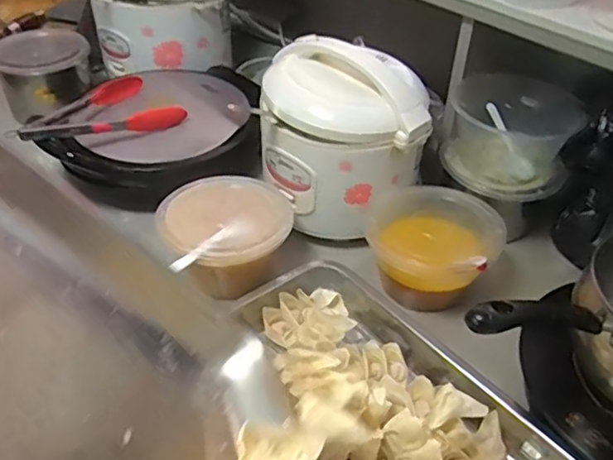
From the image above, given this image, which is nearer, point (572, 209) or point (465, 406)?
point (465, 406)

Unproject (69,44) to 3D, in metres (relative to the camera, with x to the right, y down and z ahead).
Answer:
(-0.433, -0.339, 1.087)

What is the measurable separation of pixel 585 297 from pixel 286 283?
34.1 cm

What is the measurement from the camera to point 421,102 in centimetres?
77.2

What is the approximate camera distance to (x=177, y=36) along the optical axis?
1.040 meters

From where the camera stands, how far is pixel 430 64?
1323 mm

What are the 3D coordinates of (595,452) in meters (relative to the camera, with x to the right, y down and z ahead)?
(0.269, 0.207, 0.555)

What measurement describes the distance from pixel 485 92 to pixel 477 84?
0.016m

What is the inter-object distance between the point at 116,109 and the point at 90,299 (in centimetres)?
51.6

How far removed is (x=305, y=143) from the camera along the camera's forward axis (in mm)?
753

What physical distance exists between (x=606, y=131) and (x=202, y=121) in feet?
1.836

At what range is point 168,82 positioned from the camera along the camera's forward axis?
3.369ft

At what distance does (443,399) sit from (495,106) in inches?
17.53

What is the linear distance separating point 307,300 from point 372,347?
4.07 inches

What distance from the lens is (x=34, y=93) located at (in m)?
1.019

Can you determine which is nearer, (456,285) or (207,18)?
(456,285)

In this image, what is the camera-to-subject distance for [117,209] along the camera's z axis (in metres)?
0.907

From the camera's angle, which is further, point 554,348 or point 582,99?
point 582,99

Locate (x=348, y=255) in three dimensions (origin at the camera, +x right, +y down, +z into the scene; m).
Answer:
(0.059, 0.036, 0.839)

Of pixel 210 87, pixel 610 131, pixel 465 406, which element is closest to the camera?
pixel 465 406

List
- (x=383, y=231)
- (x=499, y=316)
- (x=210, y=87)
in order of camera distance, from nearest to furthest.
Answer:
(x=499, y=316) < (x=383, y=231) < (x=210, y=87)

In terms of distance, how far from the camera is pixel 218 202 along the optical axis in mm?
779

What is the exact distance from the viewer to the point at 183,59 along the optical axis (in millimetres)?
1072
